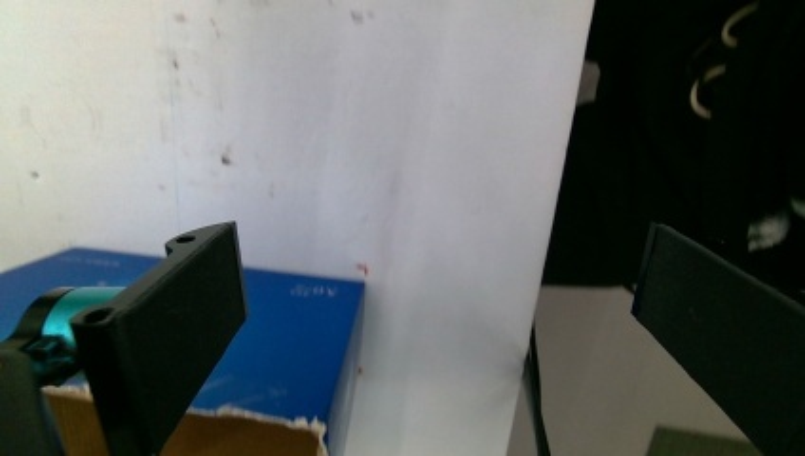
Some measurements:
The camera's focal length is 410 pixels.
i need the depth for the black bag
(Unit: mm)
Approximately 367 mm.
